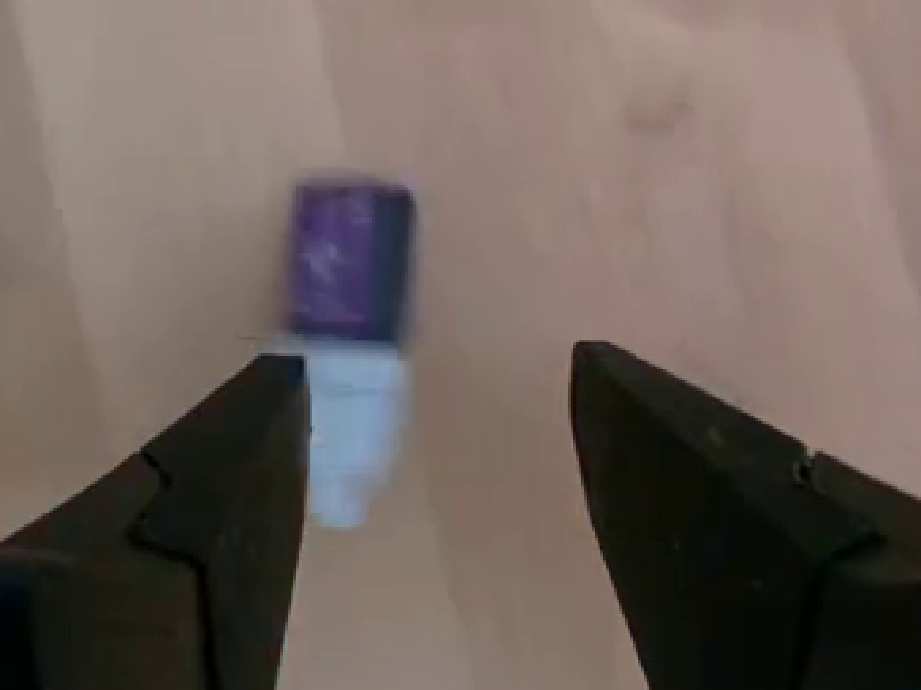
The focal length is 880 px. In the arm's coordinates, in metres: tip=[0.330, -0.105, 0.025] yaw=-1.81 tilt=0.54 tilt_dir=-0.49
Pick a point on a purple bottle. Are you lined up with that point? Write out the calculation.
Purple bottle: pixel (351, 286)
Where the gripper would land: (408, 370)
Offset right in the picture ≈ -0.009 m
Offset up in the picture ≈ 0.012 m
Picture right, in the arm's axes = (cos(yaw), sin(yaw)) = (cos(-1.81), sin(-1.81)) = (-0.237, -0.972)
Picture up, in the arm's axes = (-sin(yaw), cos(yaw)) = (0.972, -0.237)
Move = offset right × picture right + offset up × picture up = -0.009 × (-0.237, -0.972) + 0.012 × (0.972, -0.237) = (0.014, 0.006) m
Target = tip + move = (0.330, -0.105) + (0.014, 0.006) = (0.344, -0.099) m
Length of the move = √(0.014² + 0.006²) = 0.015 m
Lined up (within 0.02 m)? 0.015 < 0.02, so yes
